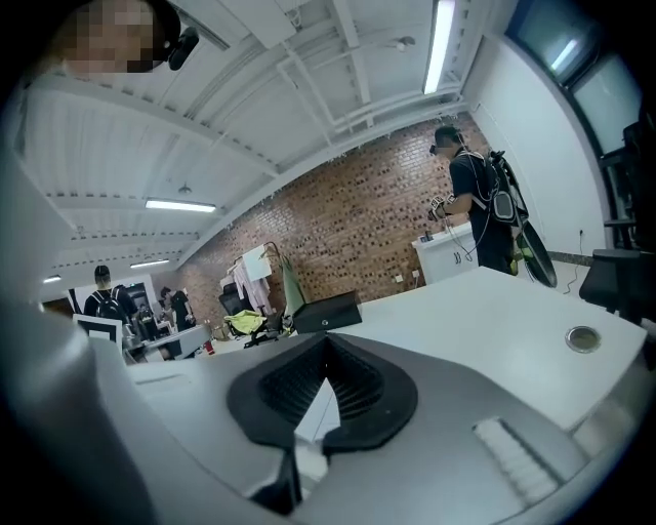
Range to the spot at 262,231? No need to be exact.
2.7 m
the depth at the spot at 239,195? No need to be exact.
2.8 m
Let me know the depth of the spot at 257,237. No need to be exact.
2.7 m
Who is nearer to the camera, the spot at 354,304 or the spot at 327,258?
The spot at 354,304
